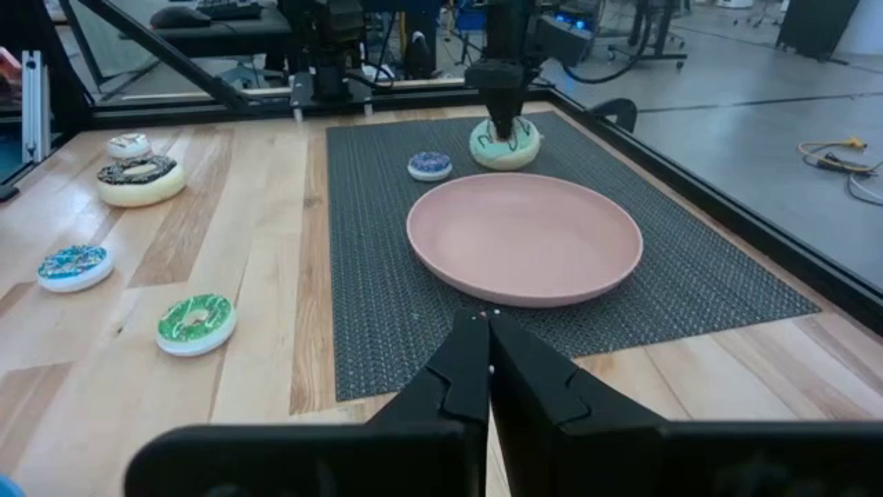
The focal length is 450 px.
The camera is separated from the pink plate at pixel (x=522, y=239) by 15.8 inches.
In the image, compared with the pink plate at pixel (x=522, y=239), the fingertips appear lower.
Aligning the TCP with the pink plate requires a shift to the right.
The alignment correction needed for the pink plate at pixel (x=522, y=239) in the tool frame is 2.3 inches right and 3.0 inches down.
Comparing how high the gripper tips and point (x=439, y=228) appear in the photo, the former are lower.
